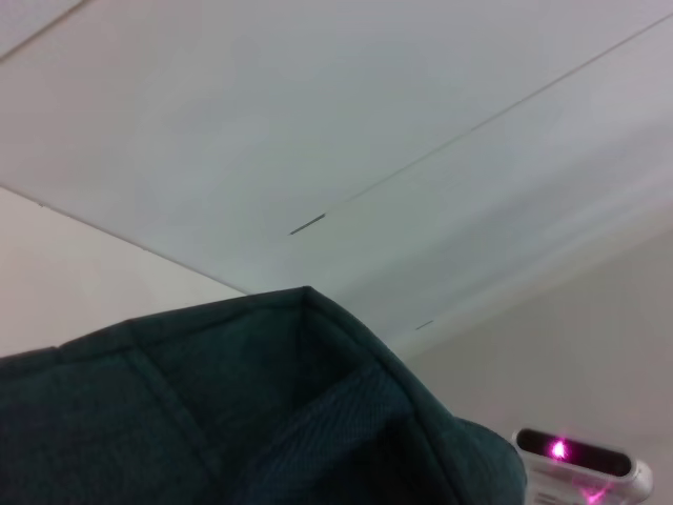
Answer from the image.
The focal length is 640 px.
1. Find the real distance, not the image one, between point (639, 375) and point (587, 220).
Approximately 53 centimeters.
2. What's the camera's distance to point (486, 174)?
Approximately 76 centimeters.
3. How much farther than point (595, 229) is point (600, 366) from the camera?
Approximately 27 centimeters.
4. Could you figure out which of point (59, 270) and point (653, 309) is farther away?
Point (653, 309).
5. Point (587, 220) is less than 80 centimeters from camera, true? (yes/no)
No.
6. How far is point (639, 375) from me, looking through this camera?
Approximately 146 centimeters.
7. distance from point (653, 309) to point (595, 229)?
Approximately 40 centimeters.
